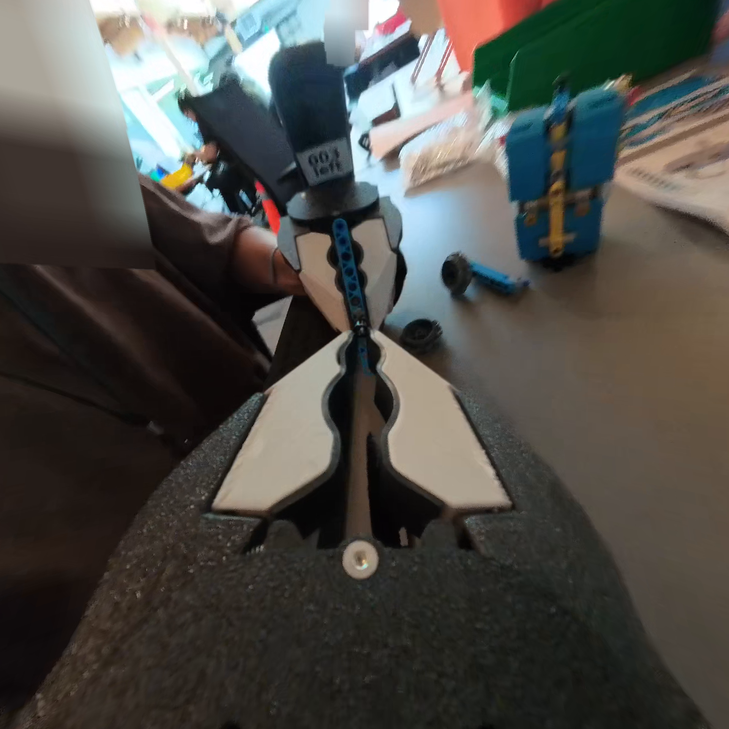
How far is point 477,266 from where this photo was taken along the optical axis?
0.306 metres

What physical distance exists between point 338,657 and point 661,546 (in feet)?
0.586

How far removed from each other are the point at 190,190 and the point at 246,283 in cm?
342.9

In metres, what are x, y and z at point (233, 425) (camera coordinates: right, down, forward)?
(-0.036, 0.017, 0.083)

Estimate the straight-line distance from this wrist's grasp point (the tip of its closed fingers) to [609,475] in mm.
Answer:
155

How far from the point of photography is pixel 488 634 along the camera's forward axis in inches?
1.70

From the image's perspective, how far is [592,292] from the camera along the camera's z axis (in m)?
0.243

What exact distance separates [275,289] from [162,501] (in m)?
0.386

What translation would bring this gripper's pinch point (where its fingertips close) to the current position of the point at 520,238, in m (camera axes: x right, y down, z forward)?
(0.134, -0.093, 0.109)

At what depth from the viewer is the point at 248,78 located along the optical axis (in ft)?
13.407

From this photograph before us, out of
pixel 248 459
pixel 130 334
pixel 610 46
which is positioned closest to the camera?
pixel 248 459

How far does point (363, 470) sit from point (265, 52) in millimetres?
6093

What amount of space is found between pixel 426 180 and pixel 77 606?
2.138 ft

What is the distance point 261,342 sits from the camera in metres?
0.499

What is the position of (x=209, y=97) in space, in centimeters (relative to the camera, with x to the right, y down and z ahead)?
(-55.8, -96.5, 110.4)

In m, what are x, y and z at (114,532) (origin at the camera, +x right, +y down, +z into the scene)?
(-0.204, 0.137, 0.250)

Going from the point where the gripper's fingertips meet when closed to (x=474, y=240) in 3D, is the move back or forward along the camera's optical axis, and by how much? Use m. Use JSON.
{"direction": "forward", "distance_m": 0.204}

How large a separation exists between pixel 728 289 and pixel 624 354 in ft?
0.258

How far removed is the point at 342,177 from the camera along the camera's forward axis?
25.1 centimetres

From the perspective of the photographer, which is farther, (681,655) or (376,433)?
(376,433)

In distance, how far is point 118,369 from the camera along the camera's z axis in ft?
0.899

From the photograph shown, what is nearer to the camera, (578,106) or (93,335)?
(578,106)

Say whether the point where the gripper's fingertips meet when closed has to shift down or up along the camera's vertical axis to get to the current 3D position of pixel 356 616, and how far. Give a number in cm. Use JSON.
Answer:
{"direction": "down", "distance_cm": 5.2}

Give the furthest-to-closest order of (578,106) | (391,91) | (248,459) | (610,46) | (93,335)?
(391,91), (610,46), (93,335), (578,106), (248,459)

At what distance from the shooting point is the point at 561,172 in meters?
0.213

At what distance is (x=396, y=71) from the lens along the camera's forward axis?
9.225ft
